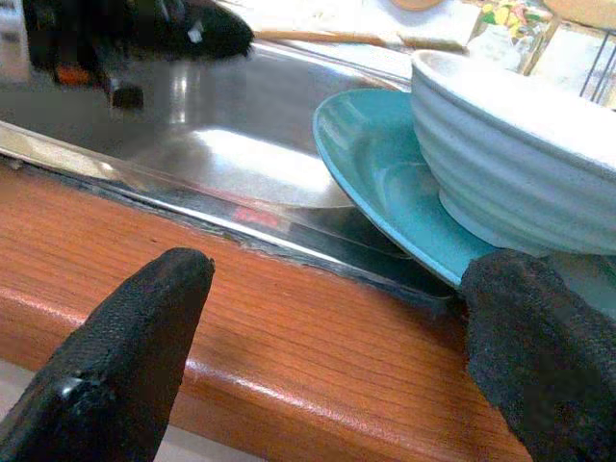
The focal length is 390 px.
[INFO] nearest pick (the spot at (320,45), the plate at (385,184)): plate at (385,184)
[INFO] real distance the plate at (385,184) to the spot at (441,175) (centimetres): 3.2
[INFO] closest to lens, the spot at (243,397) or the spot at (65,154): spot at (243,397)
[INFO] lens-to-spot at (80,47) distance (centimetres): 18.2
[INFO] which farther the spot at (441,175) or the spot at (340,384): spot at (441,175)
